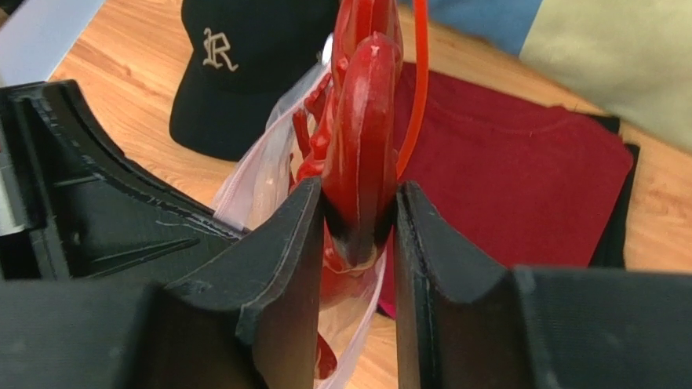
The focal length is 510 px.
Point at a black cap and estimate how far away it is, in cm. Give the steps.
Position in the image: (237, 67)
Endpoints: (184, 29), (299, 78)
Apparent size = √((299 - 184)² + (78 - 29)²) = 125 px
Real size ≈ 13.3 cm
Distance = focal length × real size / apparent size = 510 × 13.3 / 125 = 54.3 cm
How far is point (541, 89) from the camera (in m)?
0.498
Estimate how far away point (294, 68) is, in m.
0.542
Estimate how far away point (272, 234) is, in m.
0.102
